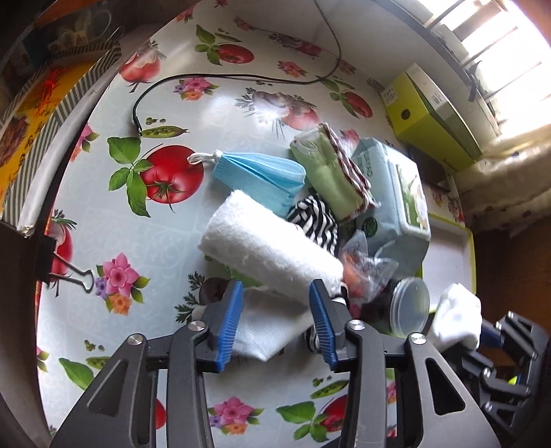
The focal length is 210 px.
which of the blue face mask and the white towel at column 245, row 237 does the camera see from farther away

blue face mask

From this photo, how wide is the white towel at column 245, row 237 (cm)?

4.7

